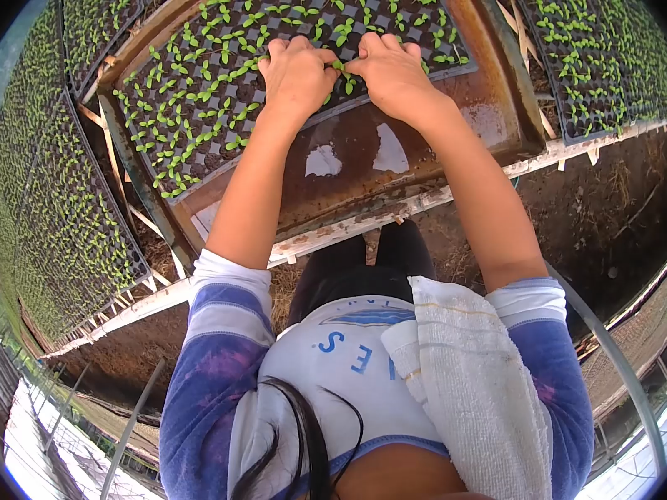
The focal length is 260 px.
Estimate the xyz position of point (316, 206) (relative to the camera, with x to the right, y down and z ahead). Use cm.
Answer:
(-3.0, -7.4, 43.8)

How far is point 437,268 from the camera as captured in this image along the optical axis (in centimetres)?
143.6

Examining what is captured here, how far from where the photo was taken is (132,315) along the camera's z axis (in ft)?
2.135

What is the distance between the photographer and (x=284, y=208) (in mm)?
445

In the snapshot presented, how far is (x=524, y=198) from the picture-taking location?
1.242 m

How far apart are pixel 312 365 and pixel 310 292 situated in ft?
1.097

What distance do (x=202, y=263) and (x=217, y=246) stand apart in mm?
29

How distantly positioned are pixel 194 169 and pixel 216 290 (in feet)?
0.850

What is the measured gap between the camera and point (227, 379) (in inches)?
7.16

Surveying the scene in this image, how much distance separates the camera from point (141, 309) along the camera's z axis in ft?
2.072

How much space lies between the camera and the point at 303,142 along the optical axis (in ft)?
1.263

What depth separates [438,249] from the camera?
1.336 metres

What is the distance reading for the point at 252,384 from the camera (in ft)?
0.634

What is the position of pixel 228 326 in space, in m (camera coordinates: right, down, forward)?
(-0.100, 0.072, 0.223)

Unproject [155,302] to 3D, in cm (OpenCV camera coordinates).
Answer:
(-51.4, 15.3, 60.0)
